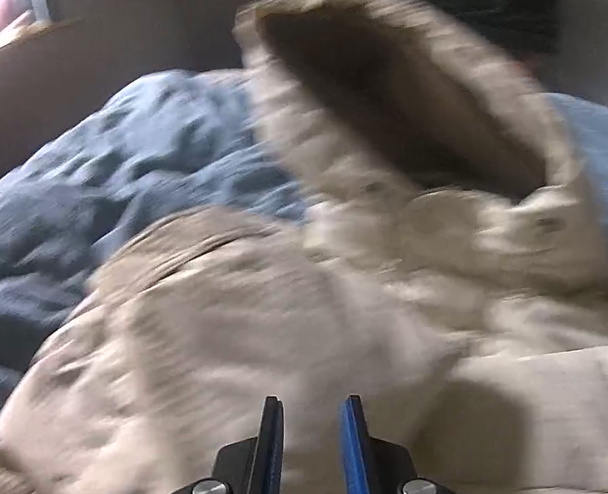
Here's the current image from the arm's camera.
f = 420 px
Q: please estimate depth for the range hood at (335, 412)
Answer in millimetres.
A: not in the image
Q: Determine the distance from point (534, 440) to point (420, 53). Answer in millimetres.
A: around 270 mm
Q: At which pixel can you see the hood, and how far away, in millimetres?
A: (417, 138), 336 mm
Q: For point (254, 185) and point (82, 3), which is farther from the camera?
A: point (82, 3)
Q: What distance separates the jacket at (553, 444) from the camera (millimetres)?
A: around 171 mm
